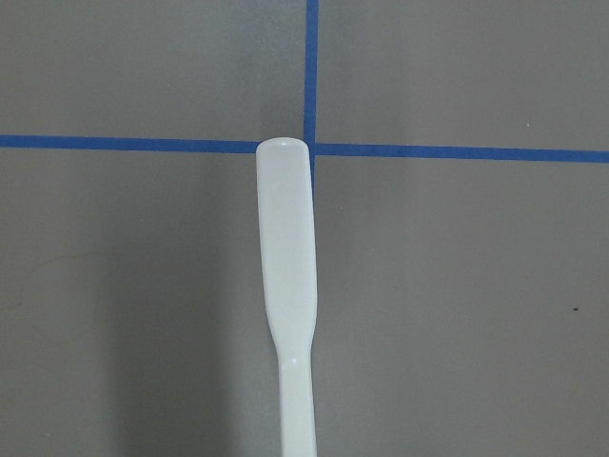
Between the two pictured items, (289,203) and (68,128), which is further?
(68,128)

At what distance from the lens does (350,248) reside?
1.195 feet

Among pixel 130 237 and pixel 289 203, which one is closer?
pixel 289 203

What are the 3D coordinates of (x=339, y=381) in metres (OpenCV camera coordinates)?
(0.028, 0.127, 0.362)

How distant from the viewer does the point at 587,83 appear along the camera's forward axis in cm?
37.4

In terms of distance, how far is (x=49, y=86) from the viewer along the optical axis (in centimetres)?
35.3

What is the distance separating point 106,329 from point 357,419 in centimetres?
21.7

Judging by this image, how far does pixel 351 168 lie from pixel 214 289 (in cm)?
15.0

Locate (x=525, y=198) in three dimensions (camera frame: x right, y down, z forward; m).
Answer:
(0.185, -0.024, 0.371)

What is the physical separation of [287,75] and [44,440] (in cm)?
35.4

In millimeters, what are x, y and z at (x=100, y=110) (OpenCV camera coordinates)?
(-166, -94, 355)

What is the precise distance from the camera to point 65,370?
0.352 meters

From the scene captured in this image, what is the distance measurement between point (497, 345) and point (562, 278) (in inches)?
3.14

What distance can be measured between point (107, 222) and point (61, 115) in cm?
9.3

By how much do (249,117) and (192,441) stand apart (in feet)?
0.877

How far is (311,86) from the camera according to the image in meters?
0.363

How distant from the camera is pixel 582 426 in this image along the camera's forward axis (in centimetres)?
37.1

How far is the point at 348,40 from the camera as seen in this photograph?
365mm

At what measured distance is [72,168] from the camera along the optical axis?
354 mm

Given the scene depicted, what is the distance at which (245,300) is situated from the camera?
36.0 centimetres

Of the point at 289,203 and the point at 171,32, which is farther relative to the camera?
the point at 171,32
